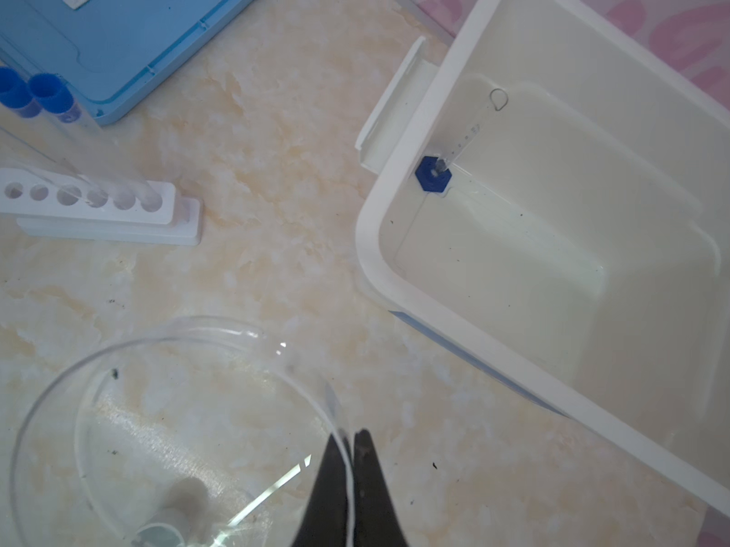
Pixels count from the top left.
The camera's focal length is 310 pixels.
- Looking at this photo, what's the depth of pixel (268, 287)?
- roughly 0.315 m
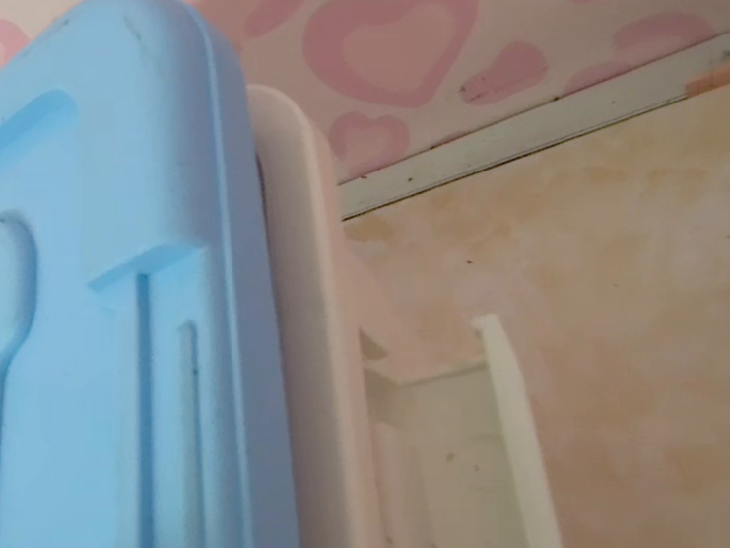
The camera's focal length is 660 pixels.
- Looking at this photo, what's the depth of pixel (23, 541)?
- roughly 0.106 m
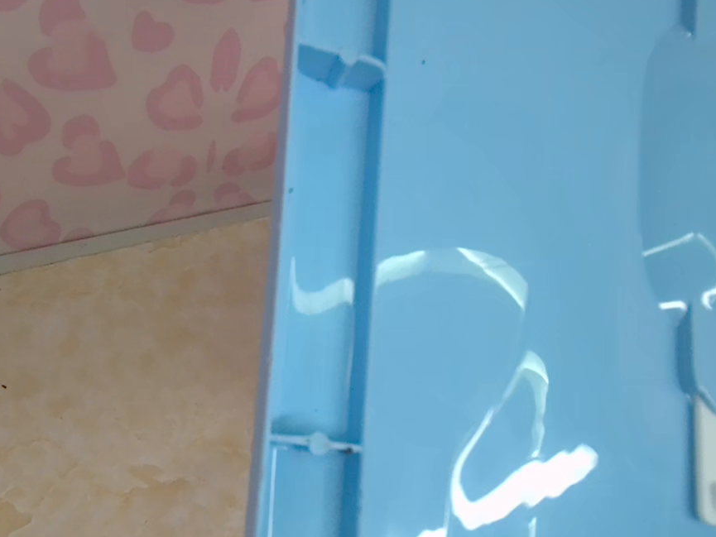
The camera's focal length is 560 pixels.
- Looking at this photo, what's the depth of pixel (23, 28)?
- roughly 0.394 m
